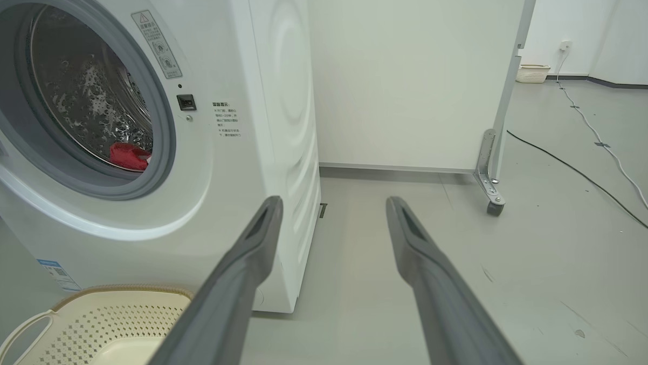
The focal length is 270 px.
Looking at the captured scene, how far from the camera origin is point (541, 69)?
2.379 m

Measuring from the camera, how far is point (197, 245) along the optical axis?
1.477ft

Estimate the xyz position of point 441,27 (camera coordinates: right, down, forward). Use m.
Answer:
(0.321, -0.424, 0.705)

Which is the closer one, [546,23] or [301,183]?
[301,183]

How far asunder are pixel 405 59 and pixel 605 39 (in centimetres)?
291.8

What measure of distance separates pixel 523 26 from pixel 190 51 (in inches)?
32.76

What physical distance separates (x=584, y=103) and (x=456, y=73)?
1.748 metres

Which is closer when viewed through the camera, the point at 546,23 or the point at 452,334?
the point at 452,334

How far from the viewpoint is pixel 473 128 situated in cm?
84.1

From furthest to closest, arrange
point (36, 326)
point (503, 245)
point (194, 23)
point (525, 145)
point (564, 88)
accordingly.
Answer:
point (564, 88), point (525, 145), point (503, 245), point (36, 326), point (194, 23)

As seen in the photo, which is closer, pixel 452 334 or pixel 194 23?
pixel 452 334

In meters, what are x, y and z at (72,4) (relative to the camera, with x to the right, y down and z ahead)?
(-0.291, -0.206, 0.282)

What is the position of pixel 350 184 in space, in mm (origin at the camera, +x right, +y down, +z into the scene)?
(100, 10, 1006)

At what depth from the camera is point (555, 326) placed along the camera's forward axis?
0.507 m

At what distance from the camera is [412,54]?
0.752m

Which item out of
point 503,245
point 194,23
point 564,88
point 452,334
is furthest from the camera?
point 564,88

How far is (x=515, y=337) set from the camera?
49.4cm

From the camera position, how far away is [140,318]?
49.2 centimetres

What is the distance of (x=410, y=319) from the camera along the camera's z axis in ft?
1.761

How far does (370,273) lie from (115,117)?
2.306ft

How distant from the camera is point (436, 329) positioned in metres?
0.062

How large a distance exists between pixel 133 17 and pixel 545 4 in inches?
125.41

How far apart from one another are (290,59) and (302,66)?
0.092 metres
